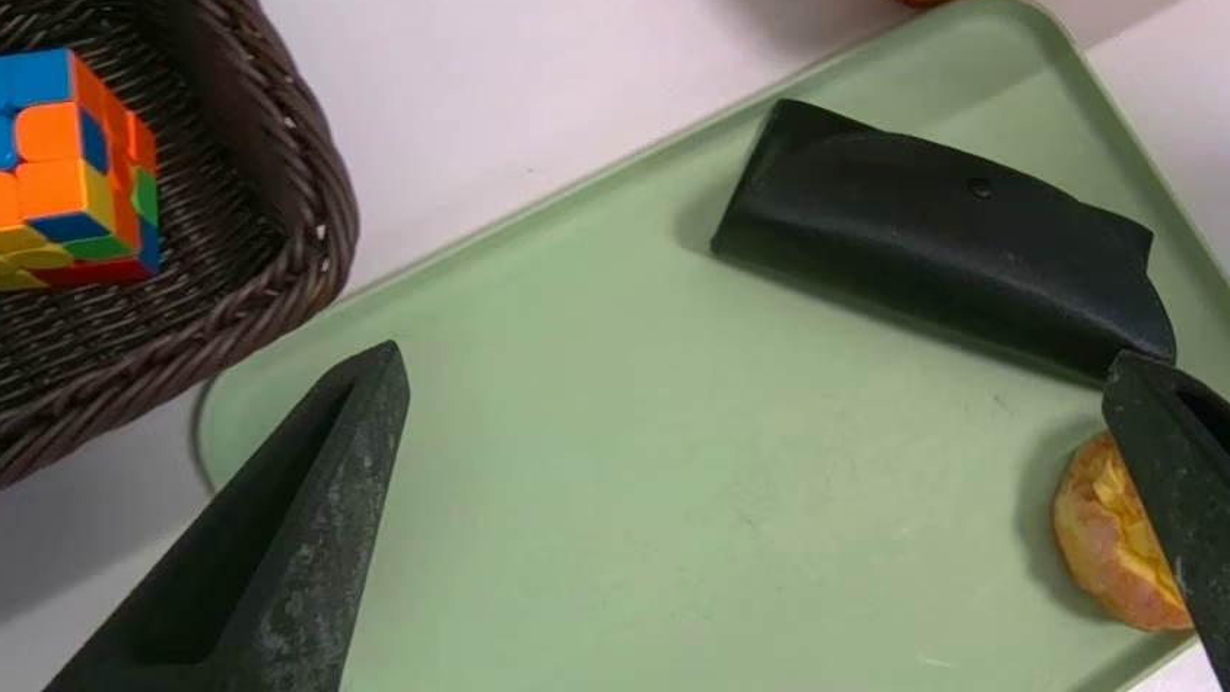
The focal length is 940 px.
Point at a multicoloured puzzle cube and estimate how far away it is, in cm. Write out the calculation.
Position in the image: (16, 154)
Edges: (9, 56), (29, 288)
Size in the image = sqrt((29 - 9)^2 + (288 - 56)^2) = 233 px
Real size: about 7.5 cm
Depth = focal length * real size / size in the image = 940 * 7.5 / 233 = 30.3 cm
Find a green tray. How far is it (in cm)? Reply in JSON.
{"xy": [730, 631], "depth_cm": 34.7}
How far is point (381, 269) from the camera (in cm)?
36.0
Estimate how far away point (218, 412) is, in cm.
33.9
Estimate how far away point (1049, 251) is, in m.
0.348
